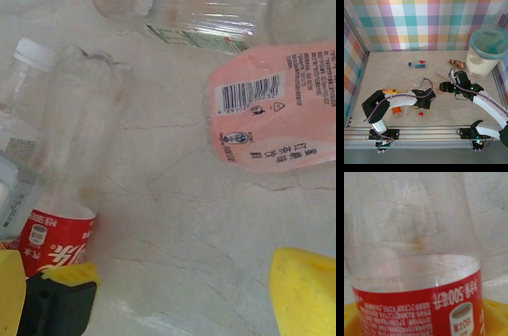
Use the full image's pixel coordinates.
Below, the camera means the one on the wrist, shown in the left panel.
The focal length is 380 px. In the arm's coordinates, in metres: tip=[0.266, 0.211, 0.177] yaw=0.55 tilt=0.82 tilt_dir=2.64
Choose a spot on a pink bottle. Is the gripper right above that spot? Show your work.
Pink bottle: at (335, 107)
Going straight down, the gripper lands at: (269, 234)
Error right in the image ≈ 0.045 m
Error up in the image ≈ 0.060 m
Image right, in the arm's axes = (cos(yaw), sin(yaw)) = (cos(0.55), sin(0.55)) = (0.853, 0.523)
Image up, in the arm's axes = (-sin(yaw), cos(yaw)) = (-0.523, 0.853)
Move = error right × image right + error up × image up = 0.045 × (0.853, 0.523) + 0.060 × (-0.523, 0.853) = (0.007, 0.075) m
Target = tip + move = (0.266, 0.211) + (0.007, 0.075) = (0.273, 0.286) m
Length of the move = √(0.007² + 0.075²) = 0.075 m
Lined up (within 0.02 m)? 0.075 ≥ 0.02, so no
